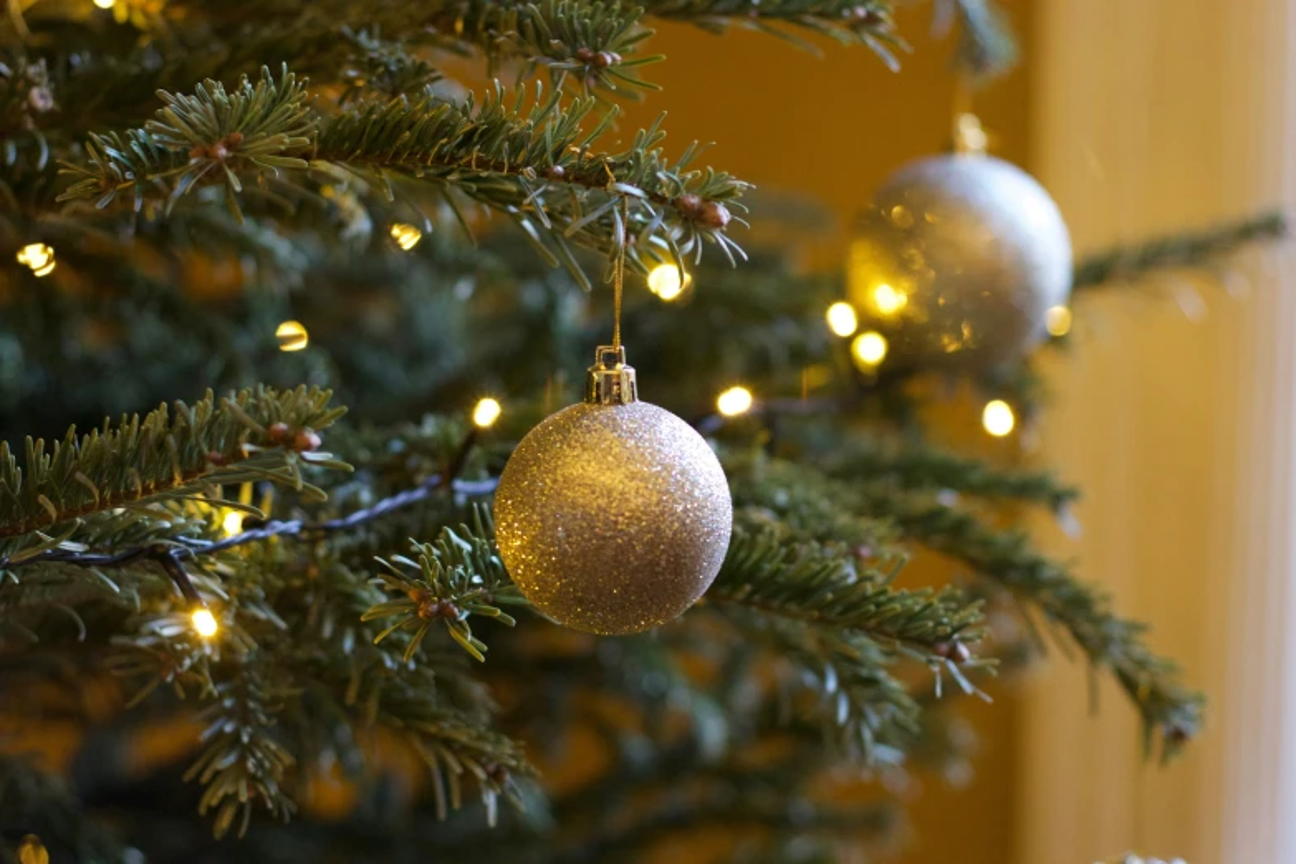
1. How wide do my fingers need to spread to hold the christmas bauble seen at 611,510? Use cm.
6.0 centimeters
